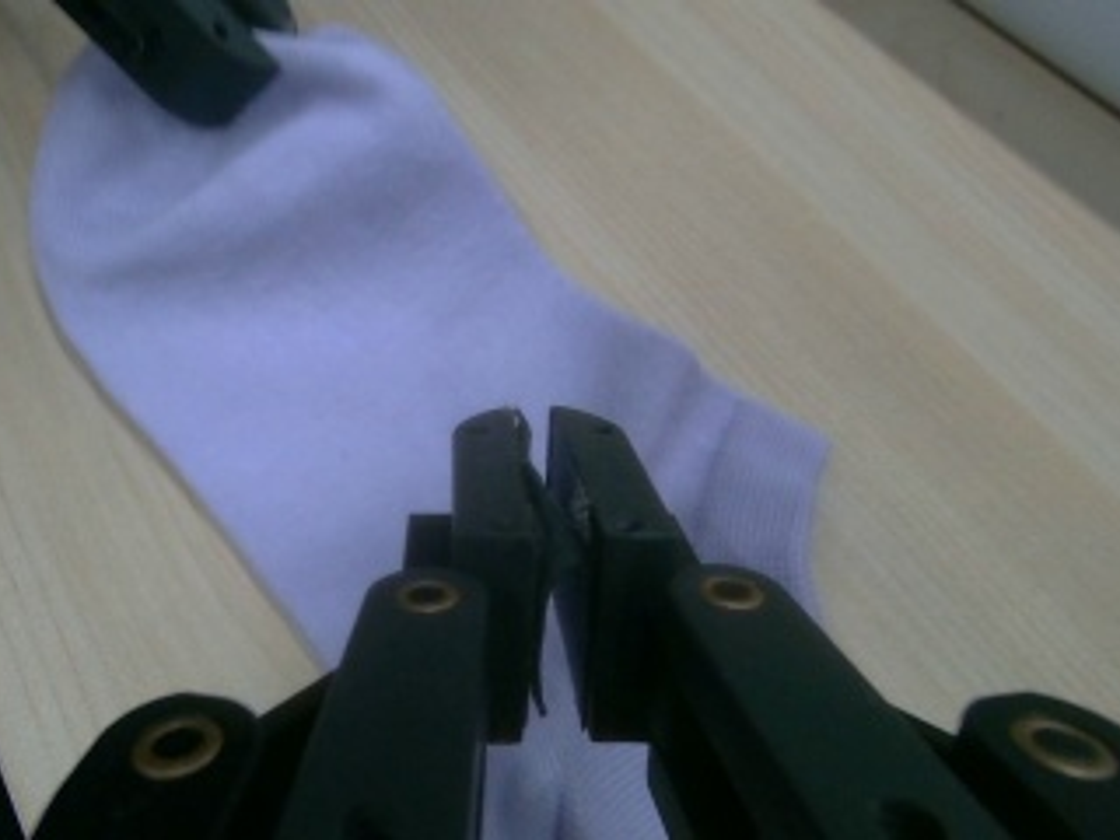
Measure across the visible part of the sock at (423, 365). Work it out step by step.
Physical size ≈ 8.8 cm
Endpoints: (248, 561), (534, 243)
Size in the image = √((534 − 248)² + (561 − 243)²) = 428 px
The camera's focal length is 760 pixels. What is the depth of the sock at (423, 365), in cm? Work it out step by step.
Depth = focal length × physical size / size in the image = 760 × 8.8 / 428 = 15.6 cm
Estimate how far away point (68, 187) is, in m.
0.17
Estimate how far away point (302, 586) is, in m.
0.13
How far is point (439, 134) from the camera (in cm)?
17.1
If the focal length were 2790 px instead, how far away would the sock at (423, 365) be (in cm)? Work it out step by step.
Depth = focal length × physical size / size in the image = 2790 × 8.8 / 428 = 57.4 cm
